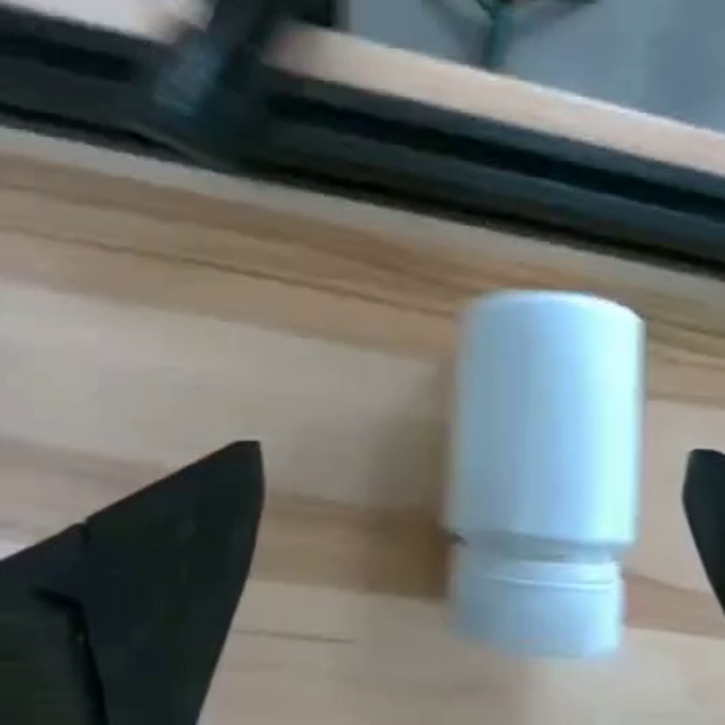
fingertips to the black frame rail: 4.0 inches.
